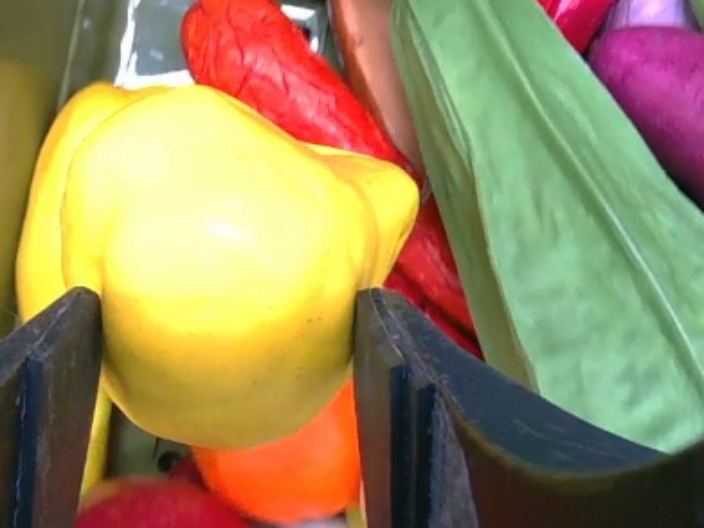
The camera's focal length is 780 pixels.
* **the green corn husk at (573, 226) / the yellow bell pepper at (229, 249) distance (m):** 0.084
* **the point at (186, 507) / the point at (384, 314) distance (m):** 0.138
* **the point at (155, 247) / the point at (672, 224) distance (m):** 0.113
* **the point at (146, 215) / the point at (386, 500) distance (m):** 0.062
* **the yellow bell pepper at (229, 249) depth estimate (m):** 0.129
* **the point at (384, 314) vs the point at (24, 36) farther:** point at (24, 36)
